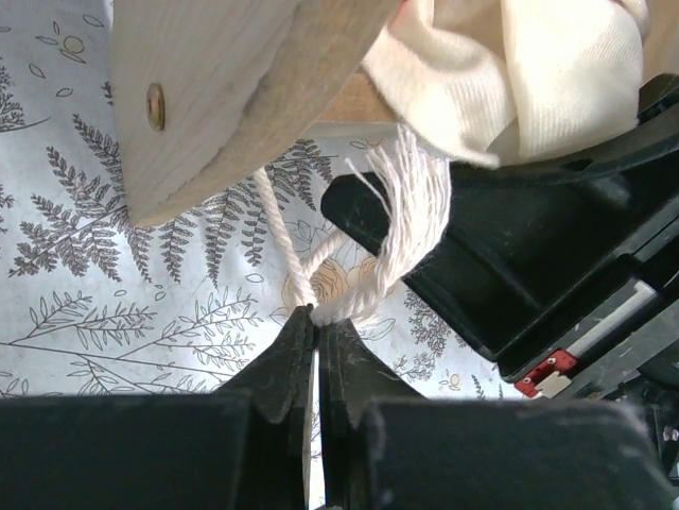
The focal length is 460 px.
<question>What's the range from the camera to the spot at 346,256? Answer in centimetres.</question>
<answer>Around 25.8 centimetres.</answer>
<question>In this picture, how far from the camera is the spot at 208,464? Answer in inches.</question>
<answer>1.2 inches, roughly.</answer>
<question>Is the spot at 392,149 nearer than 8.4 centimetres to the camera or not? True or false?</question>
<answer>false</answer>
